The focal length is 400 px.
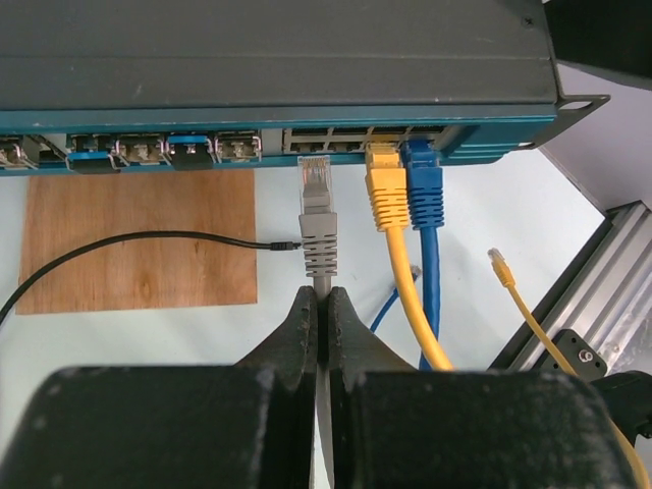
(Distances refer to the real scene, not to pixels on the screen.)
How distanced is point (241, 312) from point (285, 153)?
0.932 feet

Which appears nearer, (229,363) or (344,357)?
(344,357)

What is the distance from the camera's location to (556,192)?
1.673ft

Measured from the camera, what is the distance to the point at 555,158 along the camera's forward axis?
56.5cm

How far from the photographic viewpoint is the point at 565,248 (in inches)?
19.62

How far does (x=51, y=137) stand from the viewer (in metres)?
0.124

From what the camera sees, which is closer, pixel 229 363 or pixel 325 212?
pixel 325 212

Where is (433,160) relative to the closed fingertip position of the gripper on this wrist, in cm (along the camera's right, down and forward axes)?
(4.1, -5.1, 0.1)

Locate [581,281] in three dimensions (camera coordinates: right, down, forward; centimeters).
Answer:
(31.6, 4.2, 49.4)

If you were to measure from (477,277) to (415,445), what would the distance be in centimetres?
46.8

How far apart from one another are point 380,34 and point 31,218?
396mm

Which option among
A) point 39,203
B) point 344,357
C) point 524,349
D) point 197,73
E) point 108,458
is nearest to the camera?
point 108,458

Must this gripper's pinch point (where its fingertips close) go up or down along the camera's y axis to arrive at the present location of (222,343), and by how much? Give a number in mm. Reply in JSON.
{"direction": "down", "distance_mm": 79}

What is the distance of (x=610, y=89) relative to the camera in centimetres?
45.0

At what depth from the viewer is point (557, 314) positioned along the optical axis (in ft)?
1.567

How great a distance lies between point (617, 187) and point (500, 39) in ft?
1.714

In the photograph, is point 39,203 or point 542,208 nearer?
point 39,203

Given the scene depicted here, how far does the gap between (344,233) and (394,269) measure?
30.4 cm

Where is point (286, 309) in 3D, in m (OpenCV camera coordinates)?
(-0.044, 0.064, 0.419)

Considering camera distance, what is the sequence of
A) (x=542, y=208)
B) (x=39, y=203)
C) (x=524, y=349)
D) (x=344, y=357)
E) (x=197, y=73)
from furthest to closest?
(x=542, y=208), (x=524, y=349), (x=39, y=203), (x=197, y=73), (x=344, y=357)

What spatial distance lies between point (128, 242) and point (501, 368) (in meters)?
0.425

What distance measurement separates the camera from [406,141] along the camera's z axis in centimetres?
15.1

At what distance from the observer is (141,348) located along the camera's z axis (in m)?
0.385

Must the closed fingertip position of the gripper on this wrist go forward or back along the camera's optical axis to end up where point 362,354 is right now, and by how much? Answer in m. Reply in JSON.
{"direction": "back", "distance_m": 0.066}

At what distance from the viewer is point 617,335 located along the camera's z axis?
19.13 inches

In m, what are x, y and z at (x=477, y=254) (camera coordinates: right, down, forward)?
(0.177, 0.007, 0.472)

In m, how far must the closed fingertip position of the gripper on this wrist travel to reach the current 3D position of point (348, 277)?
0.290
